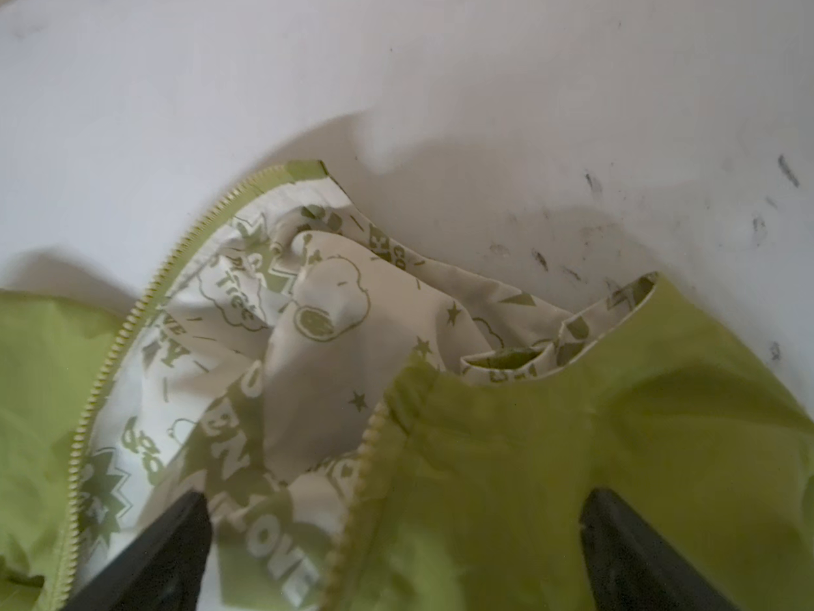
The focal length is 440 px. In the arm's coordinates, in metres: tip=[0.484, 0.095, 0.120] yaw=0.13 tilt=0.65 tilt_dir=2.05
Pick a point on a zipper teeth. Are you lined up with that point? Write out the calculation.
Zipper teeth: at (240, 189)
Spot straight below the gripper: (450, 420)
Gap right in the image ≈ -0.092 m
Gap up in the image ≈ 0.099 m
Image right, in the arm's axes = (cos(yaw), sin(yaw)) = (cos(0.13), sin(0.13)) = (0.992, 0.130)
Image up, in the arm's axes = (-sin(yaw), cos(yaw)) = (-0.130, 0.992)
Move = gap right · image right + gap up · image up = -0.092 · (0.992, 0.130) + 0.099 · (-0.130, 0.992) = (-0.104, 0.086) m
Target = tip + move = (0.484, 0.095) + (-0.104, 0.086) = (0.380, 0.181) m
Distance to move = √((-0.104)² + 0.086²) = 0.135 m
Lined up (within 0.02 m)? 0.135 ≥ 0.02, so no
